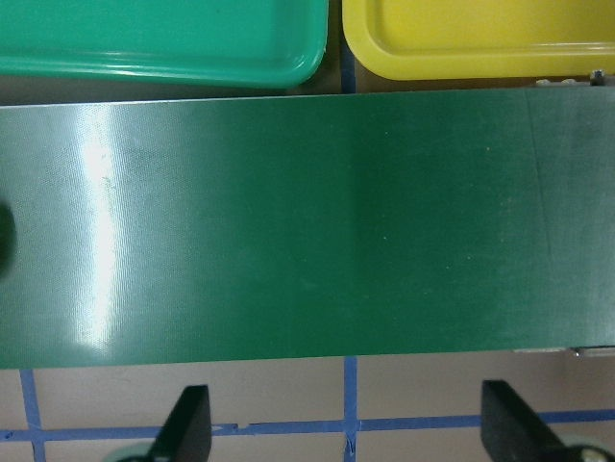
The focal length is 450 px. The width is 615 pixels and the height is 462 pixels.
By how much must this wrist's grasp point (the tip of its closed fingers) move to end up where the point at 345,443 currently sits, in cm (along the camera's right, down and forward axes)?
(1.7, 11.0, 19.4)

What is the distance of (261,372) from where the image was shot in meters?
0.343

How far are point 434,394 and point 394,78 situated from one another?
23.7 cm

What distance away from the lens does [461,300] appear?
261mm

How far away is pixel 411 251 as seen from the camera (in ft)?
0.838

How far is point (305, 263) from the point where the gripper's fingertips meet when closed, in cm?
10.4

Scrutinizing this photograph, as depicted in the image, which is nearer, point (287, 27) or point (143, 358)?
point (143, 358)

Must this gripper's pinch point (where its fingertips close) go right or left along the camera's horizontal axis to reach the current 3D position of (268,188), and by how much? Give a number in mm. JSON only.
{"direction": "left", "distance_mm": 35}

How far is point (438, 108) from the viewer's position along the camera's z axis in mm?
242

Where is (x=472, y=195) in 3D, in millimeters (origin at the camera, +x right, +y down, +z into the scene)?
(91, -20, 251)

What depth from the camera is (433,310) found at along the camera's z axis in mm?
261

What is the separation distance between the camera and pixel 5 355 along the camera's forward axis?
26.1 centimetres

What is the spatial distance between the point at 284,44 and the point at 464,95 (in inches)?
4.89

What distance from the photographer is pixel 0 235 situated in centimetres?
25.1

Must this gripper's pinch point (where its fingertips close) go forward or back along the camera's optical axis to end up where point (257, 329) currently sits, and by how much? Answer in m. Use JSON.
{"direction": "forward", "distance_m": 0.102}

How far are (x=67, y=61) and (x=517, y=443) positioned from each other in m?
0.304

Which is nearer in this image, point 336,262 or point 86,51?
point 336,262

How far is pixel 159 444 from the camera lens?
0.111 m

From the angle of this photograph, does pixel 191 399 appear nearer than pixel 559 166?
Yes

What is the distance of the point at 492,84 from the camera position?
29.2cm

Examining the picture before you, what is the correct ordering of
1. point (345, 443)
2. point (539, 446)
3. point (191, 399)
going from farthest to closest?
point (345, 443)
point (191, 399)
point (539, 446)

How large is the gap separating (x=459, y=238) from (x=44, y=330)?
24.6 cm

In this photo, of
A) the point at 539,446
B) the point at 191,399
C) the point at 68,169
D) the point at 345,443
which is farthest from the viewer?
the point at 345,443

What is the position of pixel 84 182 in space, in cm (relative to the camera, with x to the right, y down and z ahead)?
(-12.5, -2.7, 24.7)

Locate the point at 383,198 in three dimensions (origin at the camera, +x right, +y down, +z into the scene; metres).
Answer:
(0.042, -0.018, 0.250)

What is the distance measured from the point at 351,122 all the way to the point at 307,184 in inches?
1.61

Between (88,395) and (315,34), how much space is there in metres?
0.309
